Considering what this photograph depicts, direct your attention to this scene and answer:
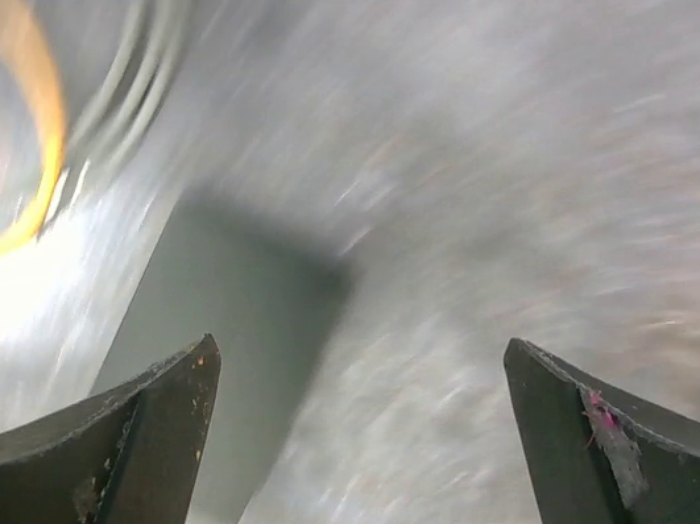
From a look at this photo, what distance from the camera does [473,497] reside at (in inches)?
13.17

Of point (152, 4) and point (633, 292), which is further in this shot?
point (633, 292)

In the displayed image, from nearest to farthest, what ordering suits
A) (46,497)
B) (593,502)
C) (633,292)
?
(46,497)
(593,502)
(633,292)

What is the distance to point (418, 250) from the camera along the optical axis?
0.989 feet

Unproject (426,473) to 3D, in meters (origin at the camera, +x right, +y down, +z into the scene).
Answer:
(0.049, 0.137, 0.326)

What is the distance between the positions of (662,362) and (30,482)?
0.375 m

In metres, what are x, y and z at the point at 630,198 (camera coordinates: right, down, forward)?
(0.176, -0.040, 0.316)

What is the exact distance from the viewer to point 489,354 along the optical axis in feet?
1.047

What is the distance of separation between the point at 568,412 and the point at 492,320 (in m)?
0.218

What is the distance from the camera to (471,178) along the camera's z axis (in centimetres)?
29.9

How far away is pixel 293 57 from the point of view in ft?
0.901

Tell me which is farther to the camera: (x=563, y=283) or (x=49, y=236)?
(x=563, y=283)

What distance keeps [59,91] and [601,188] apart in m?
0.305

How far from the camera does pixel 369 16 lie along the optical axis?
0.277 metres

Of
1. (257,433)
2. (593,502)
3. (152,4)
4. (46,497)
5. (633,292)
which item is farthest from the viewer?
(633,292)

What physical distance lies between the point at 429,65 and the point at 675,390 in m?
0.275

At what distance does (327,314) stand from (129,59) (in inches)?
6.58

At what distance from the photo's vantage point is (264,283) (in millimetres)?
291

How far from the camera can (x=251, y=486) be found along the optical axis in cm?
31.0

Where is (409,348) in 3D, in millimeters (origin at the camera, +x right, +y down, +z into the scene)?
(36, 52, 310)

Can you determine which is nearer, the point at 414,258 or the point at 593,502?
the point at 593,502

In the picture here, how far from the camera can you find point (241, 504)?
31.1 cm

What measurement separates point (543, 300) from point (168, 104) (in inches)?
9.61
